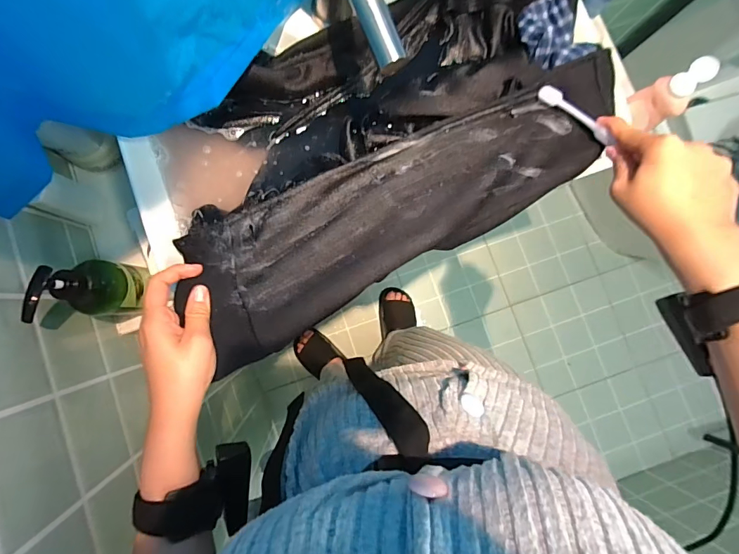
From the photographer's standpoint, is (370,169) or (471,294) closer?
(370,169)

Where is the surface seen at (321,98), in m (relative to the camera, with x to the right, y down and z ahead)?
(-0.059, -0.214, 0.488)

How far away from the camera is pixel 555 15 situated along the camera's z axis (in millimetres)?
477

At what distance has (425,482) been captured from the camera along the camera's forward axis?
9.97 inches

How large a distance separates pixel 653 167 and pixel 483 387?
0.240 m

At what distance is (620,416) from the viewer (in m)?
1.409

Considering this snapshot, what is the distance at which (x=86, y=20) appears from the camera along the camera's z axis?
0.888ft

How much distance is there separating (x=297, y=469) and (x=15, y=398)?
251 millimetres

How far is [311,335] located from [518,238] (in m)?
0.738

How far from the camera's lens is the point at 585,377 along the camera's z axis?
1.417 meters

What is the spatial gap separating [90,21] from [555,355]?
144.7 cm

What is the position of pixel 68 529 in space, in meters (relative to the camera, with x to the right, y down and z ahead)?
(-0.264, 0.220, 0.361)

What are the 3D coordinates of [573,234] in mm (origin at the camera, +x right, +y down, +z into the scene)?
(651, -142, 1418)

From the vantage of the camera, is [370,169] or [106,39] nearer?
[106,39]

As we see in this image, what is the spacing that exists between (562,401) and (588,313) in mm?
288

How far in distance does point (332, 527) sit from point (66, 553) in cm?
28.4

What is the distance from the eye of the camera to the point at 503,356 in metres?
1.396

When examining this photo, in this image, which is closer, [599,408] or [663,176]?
[663,176]

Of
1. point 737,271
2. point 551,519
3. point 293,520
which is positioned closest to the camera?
point 551,519

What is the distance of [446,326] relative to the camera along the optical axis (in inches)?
54.86

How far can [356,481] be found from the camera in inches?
10.91

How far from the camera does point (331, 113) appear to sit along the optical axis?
48.6cm

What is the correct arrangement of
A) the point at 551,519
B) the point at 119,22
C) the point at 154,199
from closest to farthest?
1. the point at 551,519
2. the point at 119,22
3. the point at 154,199
